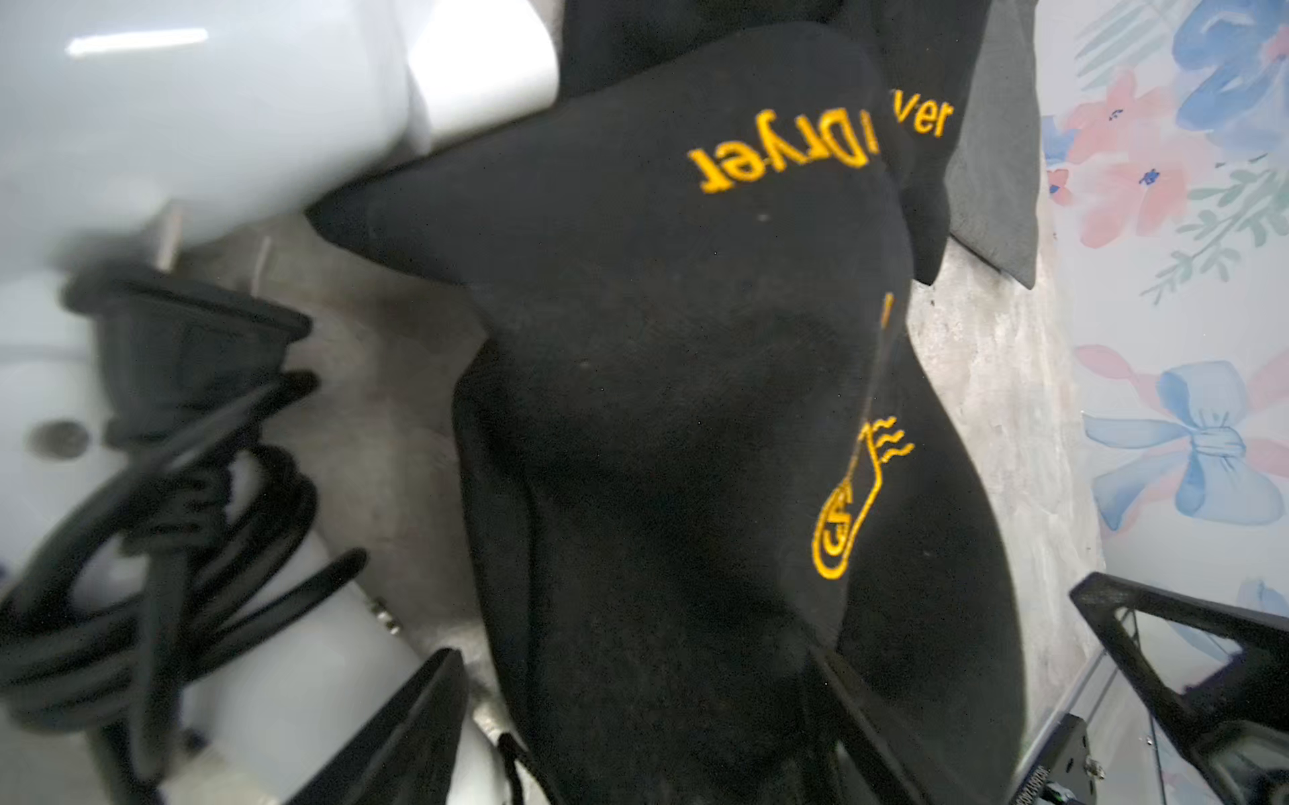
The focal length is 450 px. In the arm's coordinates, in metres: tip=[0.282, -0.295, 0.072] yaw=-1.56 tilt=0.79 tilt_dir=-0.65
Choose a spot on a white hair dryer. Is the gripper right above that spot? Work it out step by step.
White hair dryer: pixel (174, 125)
Spot straight below the gripper: (625, 658)
Gap right in the picture ≈ -0.078 m
Gap up in the picture ≈ 0.084 m
Picture right, in the arm's axes = (cos(yaw), sin(yaw)) = (cos(-1.56), sin(-1.56)) = (0.011, -1.000)
Picture up, in the arm's axes = (-sin(yaw), cos(yaw)) = (1.000, 0.011)
Move = gap right · picture right + gap up · picture up = -0.078 · (0.011, -1.000) + 0.084 · (1.000, 0.011) = (0.083, 0.079) m
Goal = tip + move = (0.282, -0.295) + (0.083, 0.079) = (0.365, -0.216) m
Length of the move = √(0.083² + 0.079²) = 0.115 m
Lined up (within 0.02 m)? 0.115 ≥ 0.02, so no
